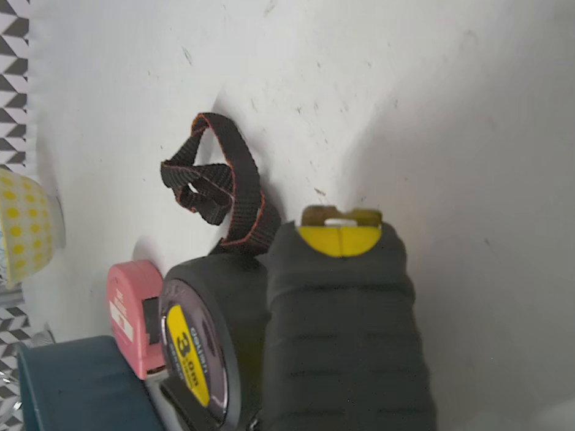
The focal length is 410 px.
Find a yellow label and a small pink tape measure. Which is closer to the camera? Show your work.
Yellow label: at (178, 325), depth ~ 13.8 cm
Small pink tape measure: at (133, 279), depth ~ 22.9 cm
Compare the depths: 13.8 < 22.9
Closer to the camera: yellow label
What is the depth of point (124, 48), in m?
0.235
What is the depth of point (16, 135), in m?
0.542
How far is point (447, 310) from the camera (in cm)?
10.2
